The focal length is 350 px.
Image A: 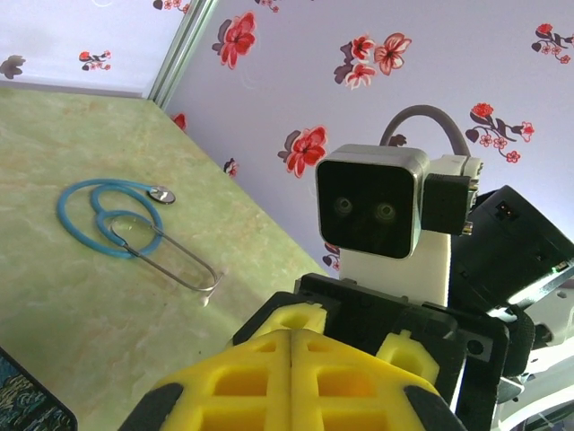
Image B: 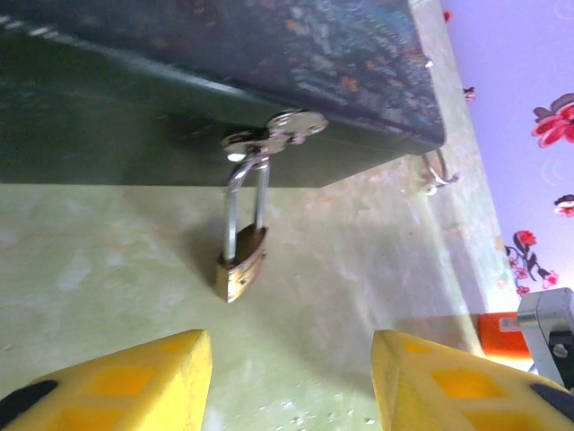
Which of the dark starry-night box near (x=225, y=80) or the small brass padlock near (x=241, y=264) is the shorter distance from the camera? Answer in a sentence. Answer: Comparing the dark starry-night box near (x=225, y=80) and the small brass padlock near (x=241, y=264), the smaller distance from the camera belongs to the dark starry-night box.
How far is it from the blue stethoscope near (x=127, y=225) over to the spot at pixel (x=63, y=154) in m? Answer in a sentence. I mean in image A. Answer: Between the blue stethoscope near (x=127, y=225) and the spot at pixel (x=63, y=154), the distance is 0.151 metres.
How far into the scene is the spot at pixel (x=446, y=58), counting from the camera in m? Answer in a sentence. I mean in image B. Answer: The spot at pixel (x=446, y=58) appears at a camera distance of 0.604 metres.
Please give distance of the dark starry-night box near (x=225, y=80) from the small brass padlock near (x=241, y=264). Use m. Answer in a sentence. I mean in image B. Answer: The actual distance between the dark starry-night box near (x=225, y=80) and the small brass padlock near (x=241, y=264) is close to 0.084 metres.
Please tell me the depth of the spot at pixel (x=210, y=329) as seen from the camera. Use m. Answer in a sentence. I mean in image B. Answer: The camera sees the spot at pixel (x=210, y=329) at a depth of 0.159 metres.
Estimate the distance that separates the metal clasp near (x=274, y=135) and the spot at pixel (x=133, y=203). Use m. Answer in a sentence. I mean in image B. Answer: The Euclidean distance from the metal clasp near (x=274, y=135) to the spot at pixel (x=133, y=203) measures 0.073 metres.
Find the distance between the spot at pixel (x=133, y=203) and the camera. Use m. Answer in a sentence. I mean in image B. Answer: Relative to the camera, the spot at pixel (x=133, y=203) sits at a depth of 0.147 metres.
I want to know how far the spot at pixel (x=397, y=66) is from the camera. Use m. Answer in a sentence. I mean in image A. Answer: The estimated depth of the spot at pixel (x=397, y=66) from the camera is 0.634 metres.
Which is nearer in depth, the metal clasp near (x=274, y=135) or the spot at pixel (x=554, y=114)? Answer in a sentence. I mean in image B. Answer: Looking at the metal clasp near (x=274, y=135) and the spot at pixel (x=554, y=114), what sits nearer the lens is the metal clasp near (x=274, y=135).
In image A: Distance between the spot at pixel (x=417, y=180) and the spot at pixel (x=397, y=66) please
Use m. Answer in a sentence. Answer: The distance separating the spot at pixel (x=417, y=180) and the spot at pixel (x=397, y=66) is roughly 0.588 metres.
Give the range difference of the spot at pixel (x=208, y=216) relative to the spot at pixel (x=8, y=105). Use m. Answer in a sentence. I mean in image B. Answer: The spot at pixel (x=208, y=216) is more remote from the camera than the spot at pixel (x=8, y=105) by 0.098 metres.
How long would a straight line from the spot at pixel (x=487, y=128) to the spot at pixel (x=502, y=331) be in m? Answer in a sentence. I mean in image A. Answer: A string stretched from the spot at pixel (x=487, y=128) to the spot at pixel (x=502, y=331) would measure 0.561 metres.
